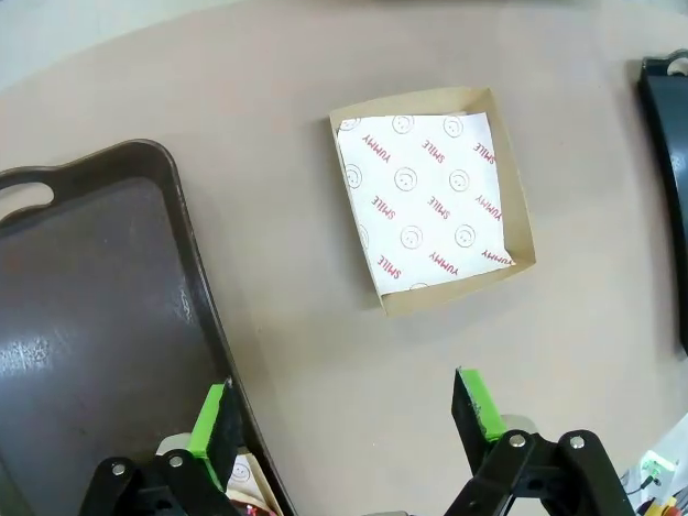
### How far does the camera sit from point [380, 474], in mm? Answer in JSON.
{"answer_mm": 296}

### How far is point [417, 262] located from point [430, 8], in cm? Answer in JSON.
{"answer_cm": 22.0}

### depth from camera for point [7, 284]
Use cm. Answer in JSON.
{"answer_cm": 23.0}

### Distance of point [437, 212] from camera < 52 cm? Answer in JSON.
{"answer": true}

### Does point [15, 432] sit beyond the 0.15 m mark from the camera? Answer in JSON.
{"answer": true}

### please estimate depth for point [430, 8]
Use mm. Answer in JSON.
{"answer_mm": 292}

